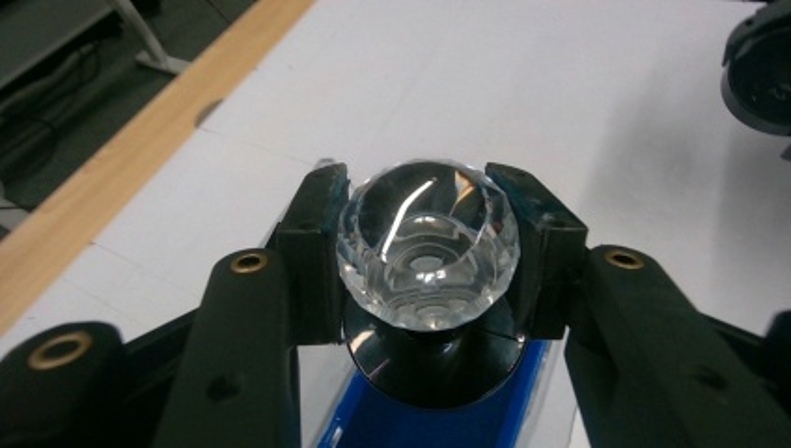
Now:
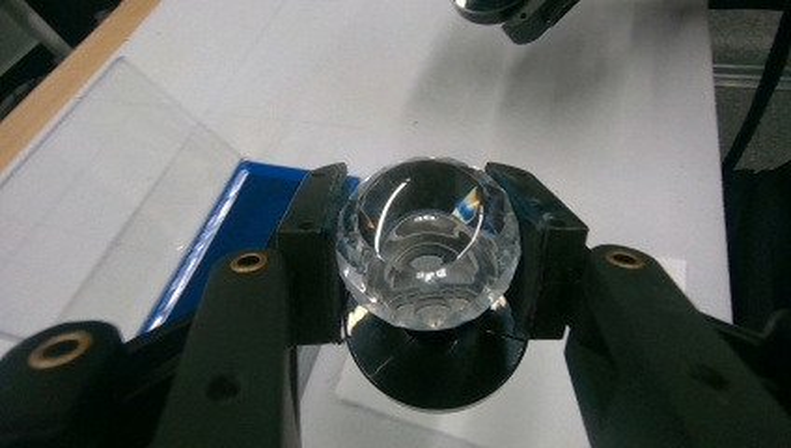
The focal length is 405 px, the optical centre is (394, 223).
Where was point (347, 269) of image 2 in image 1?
moved
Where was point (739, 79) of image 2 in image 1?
out of view
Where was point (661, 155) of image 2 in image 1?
out of view
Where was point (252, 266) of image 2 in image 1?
on the gripper
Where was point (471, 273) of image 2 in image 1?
moved
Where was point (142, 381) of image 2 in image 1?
on the gripper
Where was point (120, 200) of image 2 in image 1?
hidden
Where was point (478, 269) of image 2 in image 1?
moved
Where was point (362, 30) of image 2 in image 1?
[527, 109]
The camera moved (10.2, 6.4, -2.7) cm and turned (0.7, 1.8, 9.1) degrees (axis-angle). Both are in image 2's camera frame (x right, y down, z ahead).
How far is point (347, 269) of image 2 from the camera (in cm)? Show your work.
In image 1: it moved, so can't triangulate
Depth ≈ 8.8 cm
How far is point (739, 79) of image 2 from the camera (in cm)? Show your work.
In image 1: out of view, so can't triangulate
Depth ≈ 104.3 cm
